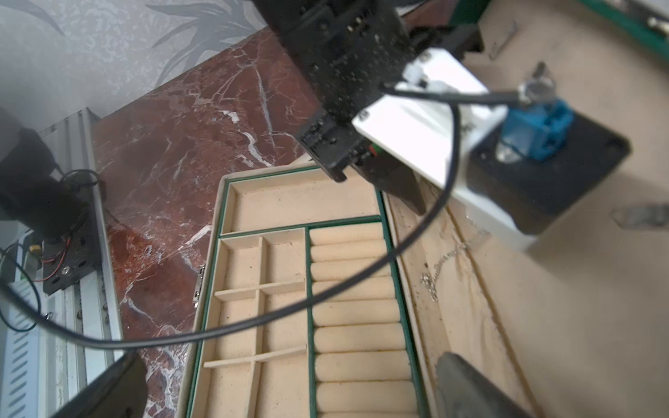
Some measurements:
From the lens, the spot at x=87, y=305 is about 31.5 centimetres away.
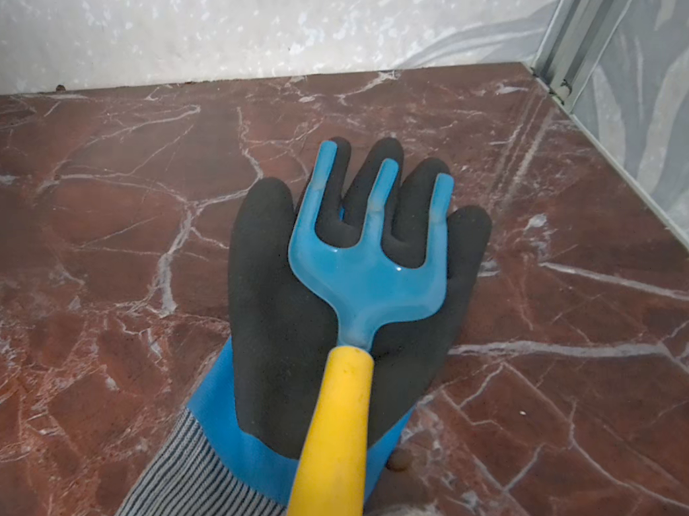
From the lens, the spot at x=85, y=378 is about 17.8 centimetres away.
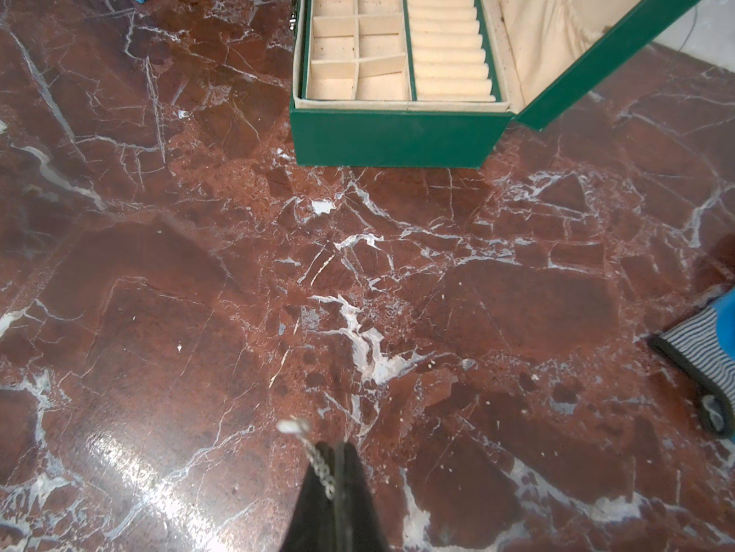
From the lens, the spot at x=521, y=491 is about 21.8 centimetres away.
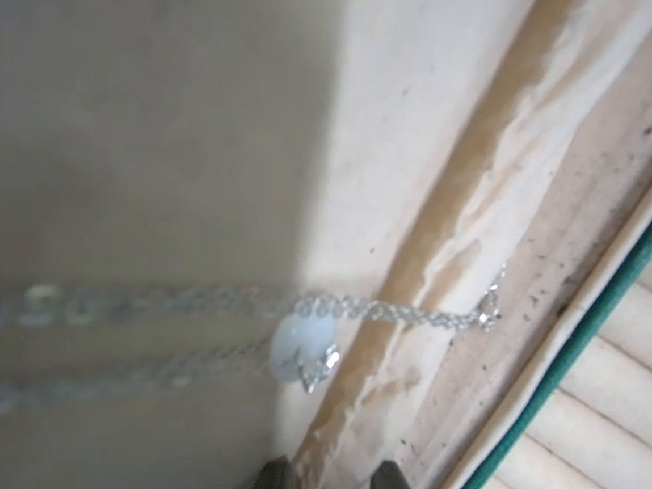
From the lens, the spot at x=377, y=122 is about 6.3 centimetres away.
